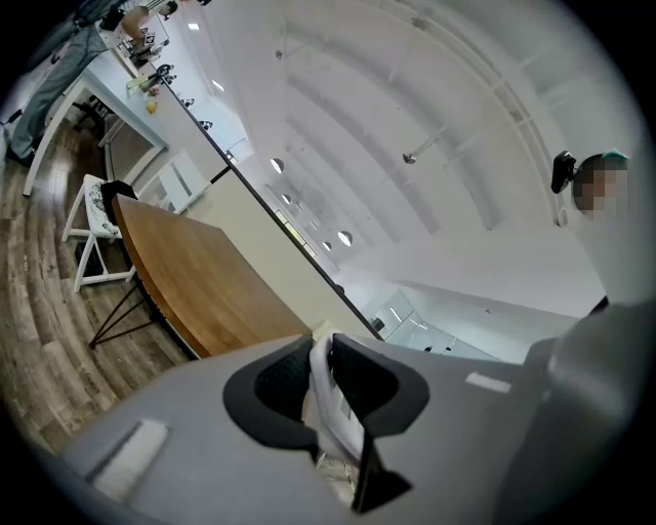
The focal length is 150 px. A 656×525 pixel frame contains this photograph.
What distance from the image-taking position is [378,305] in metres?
3.926

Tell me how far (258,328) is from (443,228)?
152.28 inches

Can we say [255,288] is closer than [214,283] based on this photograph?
No

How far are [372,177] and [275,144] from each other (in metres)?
3.559

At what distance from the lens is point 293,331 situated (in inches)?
25.22

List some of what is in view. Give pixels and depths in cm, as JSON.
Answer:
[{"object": "table", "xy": [194, 287], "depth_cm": 30.5}]

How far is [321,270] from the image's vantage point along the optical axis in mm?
875

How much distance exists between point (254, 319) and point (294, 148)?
5.735 m

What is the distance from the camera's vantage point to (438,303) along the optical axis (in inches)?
128.70

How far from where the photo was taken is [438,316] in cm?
350.3

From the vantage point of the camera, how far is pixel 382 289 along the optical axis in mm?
4163

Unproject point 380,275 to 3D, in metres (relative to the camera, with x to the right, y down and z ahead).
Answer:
(1.529, 0.408, 4.249)

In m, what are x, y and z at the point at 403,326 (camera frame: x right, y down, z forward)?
(2.214, 1.905, 4.028)

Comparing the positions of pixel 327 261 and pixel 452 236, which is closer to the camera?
pixel 452 236

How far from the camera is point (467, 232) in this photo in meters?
2.397

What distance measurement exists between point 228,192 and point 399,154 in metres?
3.189

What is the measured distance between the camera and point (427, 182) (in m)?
2.504

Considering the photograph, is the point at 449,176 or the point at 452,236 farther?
the point at 452,236
